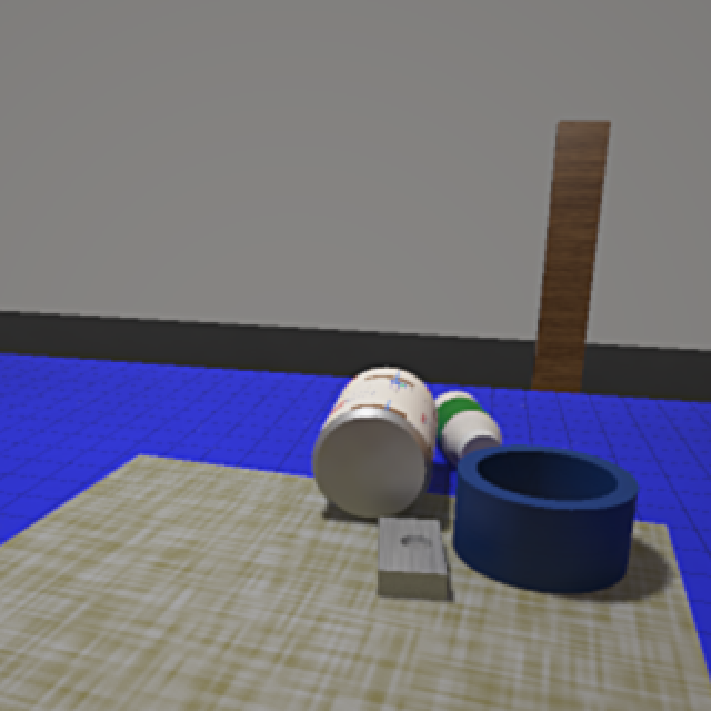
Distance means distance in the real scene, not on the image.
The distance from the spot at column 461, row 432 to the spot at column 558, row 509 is 167 millimeters.
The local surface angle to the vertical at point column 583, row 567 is 0°.
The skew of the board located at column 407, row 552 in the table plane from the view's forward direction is 2°.
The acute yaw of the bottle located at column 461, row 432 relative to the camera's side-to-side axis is 84°.
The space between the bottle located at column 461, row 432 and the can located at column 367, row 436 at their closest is 7 millimeters.
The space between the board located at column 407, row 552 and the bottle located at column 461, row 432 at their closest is 98 millimeters.
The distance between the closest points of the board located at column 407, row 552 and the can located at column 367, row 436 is 19 millimeters.
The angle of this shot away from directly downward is 77°.
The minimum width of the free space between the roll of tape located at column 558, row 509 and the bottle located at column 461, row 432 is 53 millimeters.
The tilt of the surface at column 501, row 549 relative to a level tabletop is 90°.
